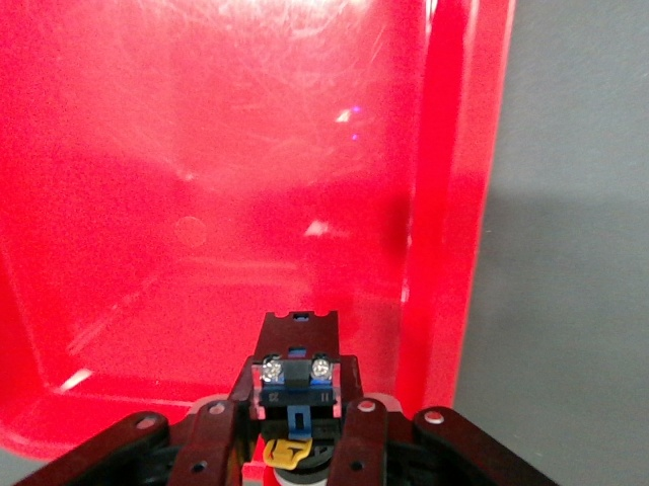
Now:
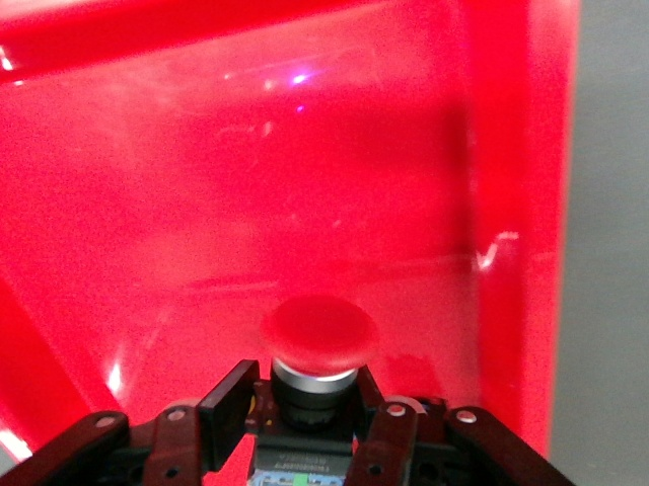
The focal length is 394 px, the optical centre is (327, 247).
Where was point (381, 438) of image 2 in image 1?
on the gripper
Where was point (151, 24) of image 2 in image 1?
out of view
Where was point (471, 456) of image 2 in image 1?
on the gripper
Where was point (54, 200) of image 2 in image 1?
out of view
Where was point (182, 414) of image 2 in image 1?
on the gripper
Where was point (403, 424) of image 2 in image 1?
on the gripper
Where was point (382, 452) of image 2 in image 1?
on the gripper
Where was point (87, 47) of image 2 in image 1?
out of view
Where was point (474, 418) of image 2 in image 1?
on the gripper
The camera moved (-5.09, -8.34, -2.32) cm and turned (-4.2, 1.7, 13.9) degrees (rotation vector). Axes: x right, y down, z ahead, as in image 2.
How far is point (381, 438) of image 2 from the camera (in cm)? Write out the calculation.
In image 1: it moves with the camera, so can't triangulate
Depth ≈ 9.8 cm
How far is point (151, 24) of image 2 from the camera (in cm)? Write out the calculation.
In image 1: out of view, so can't triangulate
Depth ≈ 13.5 cm
